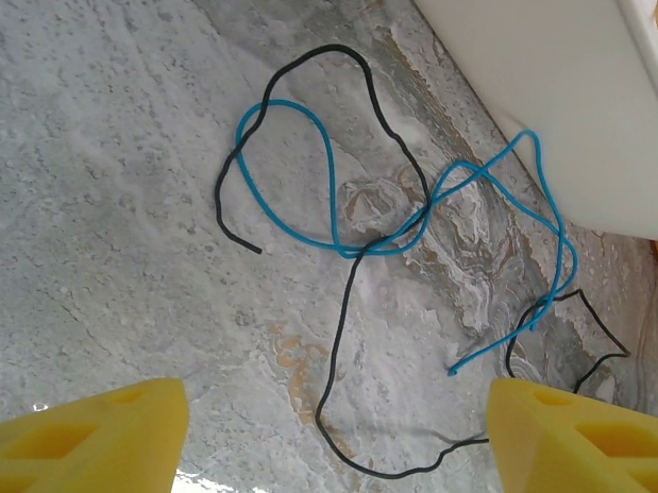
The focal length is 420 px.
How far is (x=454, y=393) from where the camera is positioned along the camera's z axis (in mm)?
197

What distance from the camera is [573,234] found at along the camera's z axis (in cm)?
22.5

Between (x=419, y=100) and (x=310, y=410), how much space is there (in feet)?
0.432

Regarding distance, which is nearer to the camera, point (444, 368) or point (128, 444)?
point (128, 444)

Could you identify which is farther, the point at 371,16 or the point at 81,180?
the point at 371,16

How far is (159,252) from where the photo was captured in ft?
0.431

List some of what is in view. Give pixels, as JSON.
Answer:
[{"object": "black cable", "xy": [343, 309]}, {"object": "blue cable", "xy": [332, 170]}]

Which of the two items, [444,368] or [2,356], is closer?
[2,356]

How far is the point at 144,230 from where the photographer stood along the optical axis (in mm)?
129

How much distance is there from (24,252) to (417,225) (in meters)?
0.137

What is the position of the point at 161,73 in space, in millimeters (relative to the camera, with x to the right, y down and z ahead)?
(-51, -53, 126)

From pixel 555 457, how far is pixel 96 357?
0.123 m

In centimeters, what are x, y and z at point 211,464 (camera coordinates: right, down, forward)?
(-4.2, 7.7, 14.7)

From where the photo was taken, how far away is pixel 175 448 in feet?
0.294

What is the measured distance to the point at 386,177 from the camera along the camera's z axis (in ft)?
0.546

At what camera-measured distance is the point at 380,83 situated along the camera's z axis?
0.160m

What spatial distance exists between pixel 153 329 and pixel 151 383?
0.052 m

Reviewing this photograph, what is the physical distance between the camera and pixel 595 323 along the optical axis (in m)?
0.244
